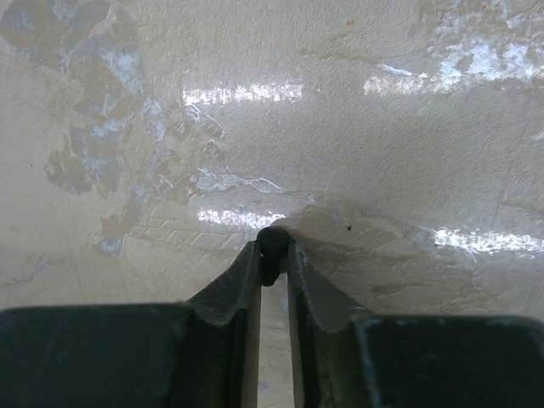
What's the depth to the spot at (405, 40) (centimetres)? Estimated at 12.1 centimetres.
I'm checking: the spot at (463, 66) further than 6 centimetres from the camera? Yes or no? yes
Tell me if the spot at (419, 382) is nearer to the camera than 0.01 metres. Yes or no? no
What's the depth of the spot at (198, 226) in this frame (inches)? 6.7 inches from the camera.
